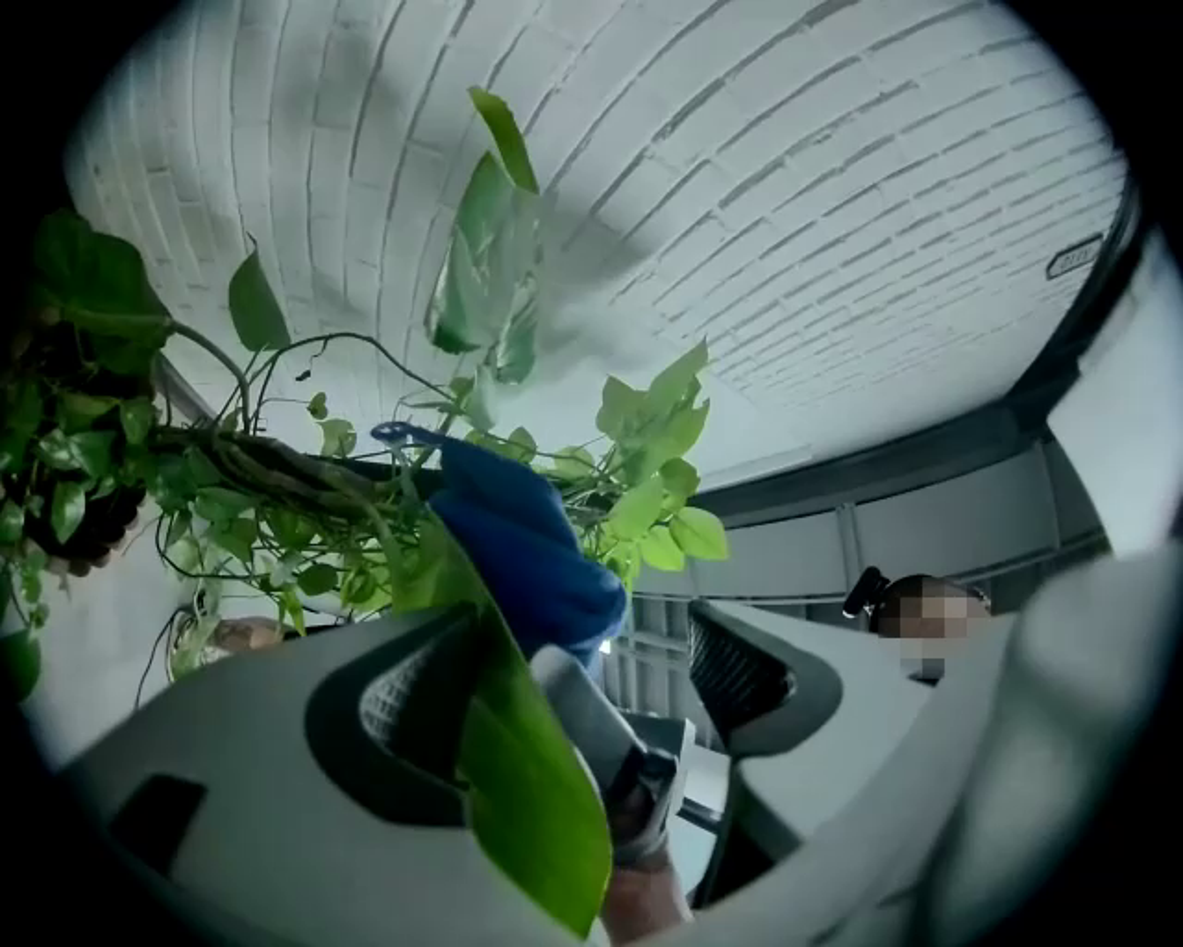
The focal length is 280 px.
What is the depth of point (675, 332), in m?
0.58
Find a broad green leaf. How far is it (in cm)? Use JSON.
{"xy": [699, 533], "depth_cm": 65.3}
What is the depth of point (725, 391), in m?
0.83
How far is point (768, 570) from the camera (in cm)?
187.3
